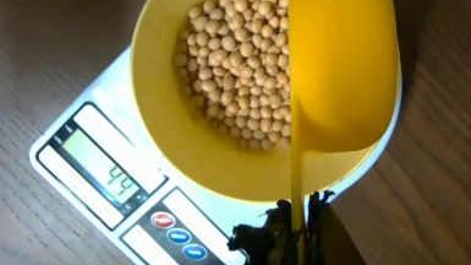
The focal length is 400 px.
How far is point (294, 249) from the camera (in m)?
0.077
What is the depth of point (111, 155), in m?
0.242
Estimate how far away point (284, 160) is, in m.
0.213
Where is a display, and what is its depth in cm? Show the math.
Location: (107, 173)
Opposite edges: (70, 136), (130, 196)
Size in the image = √((130 − 70)² + (196 − 136)²) = 85 px
Actual size ≈ 5.1 cm
Distance = focal length × actual size / size in the image = 400 × 5.1 / 85 = 24.0 cm
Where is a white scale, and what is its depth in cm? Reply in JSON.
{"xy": [162, 217], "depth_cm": 24.9}
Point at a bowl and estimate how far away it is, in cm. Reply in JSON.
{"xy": [246, 176], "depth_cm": 19.8}
